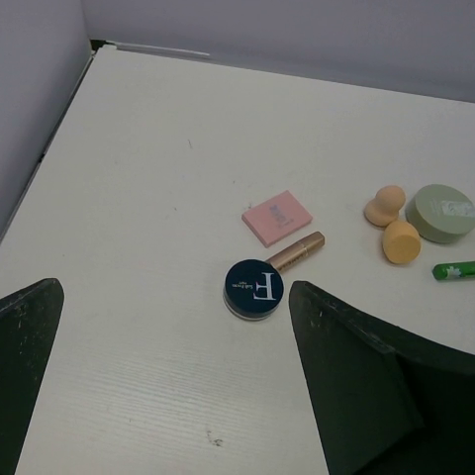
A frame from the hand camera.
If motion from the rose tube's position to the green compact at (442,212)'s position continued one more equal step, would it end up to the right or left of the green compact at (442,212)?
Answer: right
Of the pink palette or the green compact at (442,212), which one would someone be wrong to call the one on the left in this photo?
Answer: the green compact
